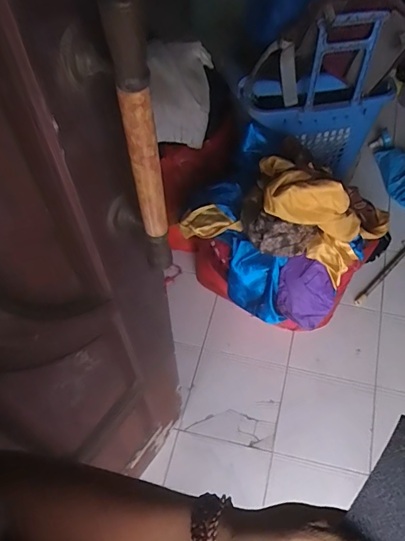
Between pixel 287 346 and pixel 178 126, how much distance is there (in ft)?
2.529

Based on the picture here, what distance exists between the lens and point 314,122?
1.325 meters

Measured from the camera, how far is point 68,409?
658mm

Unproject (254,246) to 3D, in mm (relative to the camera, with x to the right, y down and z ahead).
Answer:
(139, -55, 1154)

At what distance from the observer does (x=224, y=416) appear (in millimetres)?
1285

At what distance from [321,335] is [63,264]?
1.136 meters

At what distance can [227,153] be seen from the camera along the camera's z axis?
143.5 cm

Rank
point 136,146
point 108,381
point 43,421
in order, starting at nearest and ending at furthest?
1. point 136,146
2. point 43,421
3. point 108,381

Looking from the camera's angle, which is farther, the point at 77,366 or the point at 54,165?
the point at 77,366

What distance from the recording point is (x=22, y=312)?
18.97 inches

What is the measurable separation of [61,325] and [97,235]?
123 millimetres

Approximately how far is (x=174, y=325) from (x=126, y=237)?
0.967 m

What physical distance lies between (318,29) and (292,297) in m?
0.652

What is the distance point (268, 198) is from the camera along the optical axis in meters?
1.077

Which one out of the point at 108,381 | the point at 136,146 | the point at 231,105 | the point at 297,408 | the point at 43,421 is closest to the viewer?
the point at 136,146

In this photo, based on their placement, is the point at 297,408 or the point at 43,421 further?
the point at 297,408

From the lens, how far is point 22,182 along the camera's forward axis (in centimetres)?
41.7

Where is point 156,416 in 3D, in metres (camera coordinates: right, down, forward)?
(-0.119, 0.376, 1.055)

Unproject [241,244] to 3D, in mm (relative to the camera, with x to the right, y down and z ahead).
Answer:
(105, -61, 1166)

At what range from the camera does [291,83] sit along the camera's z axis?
1.260 meters

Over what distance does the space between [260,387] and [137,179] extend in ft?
3.423

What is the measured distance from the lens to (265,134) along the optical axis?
1.340m

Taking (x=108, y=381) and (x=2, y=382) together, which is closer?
(x=2, y=382)
